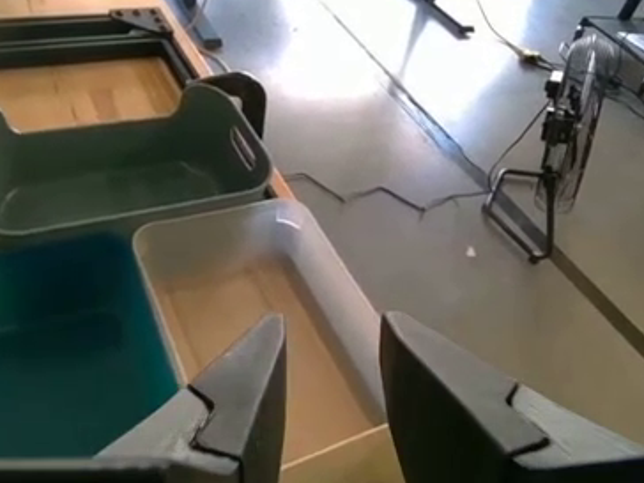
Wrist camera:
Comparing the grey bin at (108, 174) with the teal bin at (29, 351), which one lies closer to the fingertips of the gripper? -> the teal bin
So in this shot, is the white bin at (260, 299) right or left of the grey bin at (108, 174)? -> right
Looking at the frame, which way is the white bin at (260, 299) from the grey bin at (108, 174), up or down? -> down
